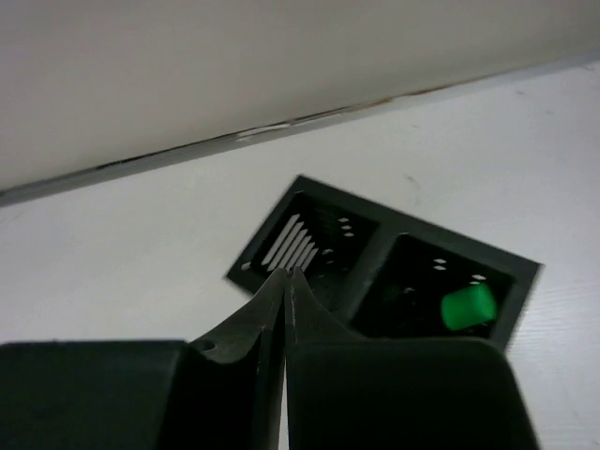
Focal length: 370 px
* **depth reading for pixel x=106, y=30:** 42.6 centimeters.
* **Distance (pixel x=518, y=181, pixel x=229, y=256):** 33.2 centimeters.
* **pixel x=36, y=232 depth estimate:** 56.8 centimeters.
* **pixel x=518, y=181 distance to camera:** 38.8 centimeters.
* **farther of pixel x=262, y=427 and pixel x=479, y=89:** Pixel x=479, y=89.
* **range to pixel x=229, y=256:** 44.4 centimeters.
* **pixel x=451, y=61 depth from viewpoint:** 47.7 centimeters.
